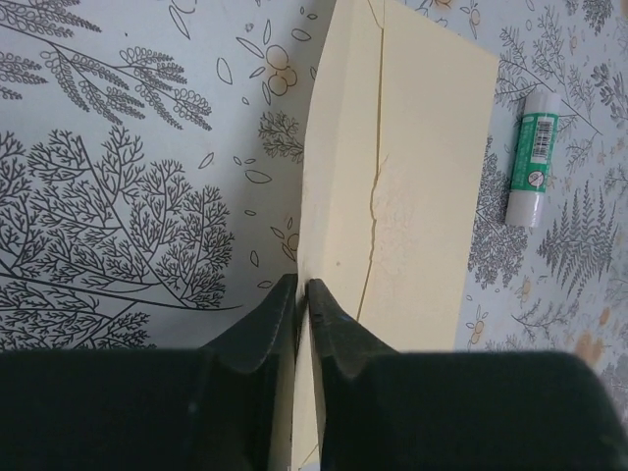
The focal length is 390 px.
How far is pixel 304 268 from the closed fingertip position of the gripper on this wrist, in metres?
0.010

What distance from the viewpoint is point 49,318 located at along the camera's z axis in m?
0.116

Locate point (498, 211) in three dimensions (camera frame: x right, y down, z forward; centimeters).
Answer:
(12.4, -1.8, 24.6)

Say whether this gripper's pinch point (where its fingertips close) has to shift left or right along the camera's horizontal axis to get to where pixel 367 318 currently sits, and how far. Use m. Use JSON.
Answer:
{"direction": "right", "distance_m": 0.032}

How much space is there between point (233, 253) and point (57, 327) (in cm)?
6.1

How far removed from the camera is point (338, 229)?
171mm

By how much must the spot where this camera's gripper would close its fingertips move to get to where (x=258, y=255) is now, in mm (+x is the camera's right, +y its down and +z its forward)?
(-18, -11, 4)

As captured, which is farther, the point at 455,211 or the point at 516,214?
the point at 516,214

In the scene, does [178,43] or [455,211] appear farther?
[455,211]

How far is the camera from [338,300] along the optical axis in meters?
0.178

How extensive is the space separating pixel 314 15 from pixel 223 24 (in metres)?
0.040

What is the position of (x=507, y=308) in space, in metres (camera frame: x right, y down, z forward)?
(0.144, 0.050, 0.273)

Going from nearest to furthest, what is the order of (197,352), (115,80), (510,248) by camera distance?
(197,352)
(115,80)
(510,248)

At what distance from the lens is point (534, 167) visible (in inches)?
9.16

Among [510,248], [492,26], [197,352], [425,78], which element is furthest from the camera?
[510,248]

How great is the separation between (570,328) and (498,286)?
5.73 inches

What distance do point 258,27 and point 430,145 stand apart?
104 mm

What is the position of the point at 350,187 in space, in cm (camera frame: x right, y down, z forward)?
(2.0, -2.3, 17.2)

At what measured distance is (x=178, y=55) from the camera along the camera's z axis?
12.5 cm

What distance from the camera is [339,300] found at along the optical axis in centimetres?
17.8

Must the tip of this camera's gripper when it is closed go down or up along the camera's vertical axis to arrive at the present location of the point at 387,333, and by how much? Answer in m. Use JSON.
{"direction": "down", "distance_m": 0.031}

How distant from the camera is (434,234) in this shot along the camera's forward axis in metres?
0.211

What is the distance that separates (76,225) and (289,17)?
10.6 centimetres

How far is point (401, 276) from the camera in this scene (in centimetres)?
20.1

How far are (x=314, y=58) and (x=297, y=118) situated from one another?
2.5cm

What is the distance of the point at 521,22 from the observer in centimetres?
22.8

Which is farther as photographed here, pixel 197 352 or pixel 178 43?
pixel 178 43
